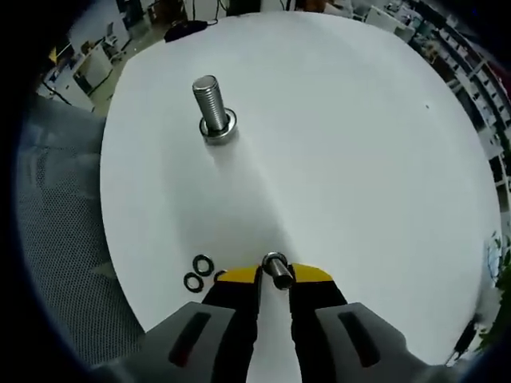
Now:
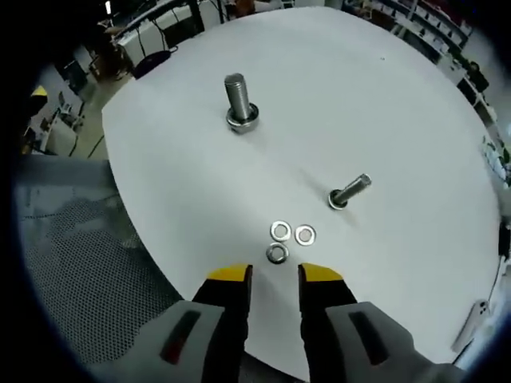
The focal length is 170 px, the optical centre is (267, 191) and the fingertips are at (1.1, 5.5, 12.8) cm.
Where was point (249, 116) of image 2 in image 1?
[223, 127]
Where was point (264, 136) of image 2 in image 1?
[236, 154]
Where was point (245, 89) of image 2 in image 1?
[219, 97]
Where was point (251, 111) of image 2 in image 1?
[226, 122]
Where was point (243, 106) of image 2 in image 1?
[215, 115]
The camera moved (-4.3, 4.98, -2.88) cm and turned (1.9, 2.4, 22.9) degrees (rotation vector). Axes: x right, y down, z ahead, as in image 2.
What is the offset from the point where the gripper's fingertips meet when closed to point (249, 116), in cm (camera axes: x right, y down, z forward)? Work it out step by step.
Match in image 1: (223, 127)
Lens distortion: small
Corrected for the turn = (223, 127) rotated by (-1.9, -2.4, -22.9) degrees = (195, 156)
Shift in x = 195 - 249 = -54 px
Pixels from centre = 195 - 267 = -72 px
Depth = (focal length * move right - pixels from centre * move ahead) / shift = (170 * (-4.3) - (-72) * (-2.88)) / (-54) = (-731 - 207.36) / (-54) = -938.36 / (-54) = 17.4 cm
Right of the camera: about -2.0 cm
Down from the camera: about -8.4 cm
Offset = (right, down, depth) - fingertips = (-2.0, -8.4, 17.4) - (1.1, 5.5, 12.8) = (-3.1, -13.9, 4.6) cm
Would the fingertips close on that exact spot? no
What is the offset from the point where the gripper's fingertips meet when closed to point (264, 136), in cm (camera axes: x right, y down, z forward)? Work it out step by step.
Match in image 1: (236, 154)
Lens distortion: small
Corrected for the turn = (236, 154) rotated by (-1.9, -2.4, -22.9) degrees = (218, 176)
Shift in x = 218 - 264 = -46 px
Pixels from centre = 218 - 267 = -49 px
Depth = (focal length * move right - pixels from centre * move ahead) / shift = (170 * (-4.3) - (-49) * (-2.88)) / (-46) = (-731 - 141.12) / (-46) = -872.12 / (-46) = 19.0 cm
Right of the camera: about -0.4 cm
Down from the camera: about -6.4 cm
Offset = (right, down, depth) - fingertips = (-0.4, -6.4, 19.0) - (1.1, 5.5, 12.8) = (-1.5, -11.9, 6.2) cm
Would the fingertips close on that exact spot? no
